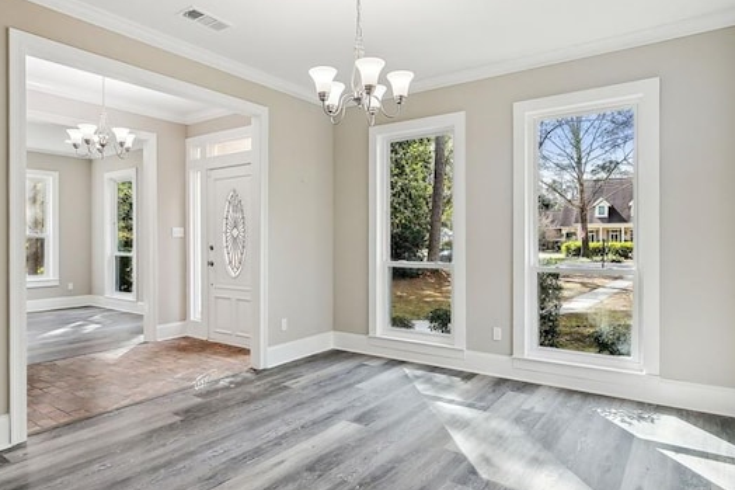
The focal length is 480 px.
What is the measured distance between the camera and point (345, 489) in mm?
2440

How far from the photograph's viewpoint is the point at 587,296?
4.14m

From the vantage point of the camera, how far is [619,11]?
3.43 m

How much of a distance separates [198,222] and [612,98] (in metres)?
5.01

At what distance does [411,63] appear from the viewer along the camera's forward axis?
4.41 m

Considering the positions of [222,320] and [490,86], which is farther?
[222,320]

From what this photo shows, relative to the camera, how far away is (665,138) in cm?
369

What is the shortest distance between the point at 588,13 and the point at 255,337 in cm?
395

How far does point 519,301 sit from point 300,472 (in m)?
2.58

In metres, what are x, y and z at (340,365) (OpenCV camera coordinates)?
(-0.28, 1.24, 4.84)

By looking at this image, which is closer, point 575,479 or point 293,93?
point 575,479

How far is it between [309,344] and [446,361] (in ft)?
5.05

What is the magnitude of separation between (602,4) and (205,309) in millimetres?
5319

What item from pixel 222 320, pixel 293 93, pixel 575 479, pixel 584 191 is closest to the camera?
pixel 575 479

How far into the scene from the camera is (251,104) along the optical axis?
464 centimetres

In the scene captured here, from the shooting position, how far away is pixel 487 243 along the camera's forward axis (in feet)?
14.9

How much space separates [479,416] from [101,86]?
5093 millimetres

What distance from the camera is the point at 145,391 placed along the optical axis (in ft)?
13.2

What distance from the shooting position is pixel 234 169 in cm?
595

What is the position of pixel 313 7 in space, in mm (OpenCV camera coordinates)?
(-377, -1646, 3354)

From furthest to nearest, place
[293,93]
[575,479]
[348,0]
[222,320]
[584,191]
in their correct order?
[222,320], [293,93], [584,191], [348,0], [575,479]

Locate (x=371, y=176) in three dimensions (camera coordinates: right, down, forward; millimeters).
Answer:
(36, -760, 5315)

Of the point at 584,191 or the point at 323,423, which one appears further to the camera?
the point at 584,191
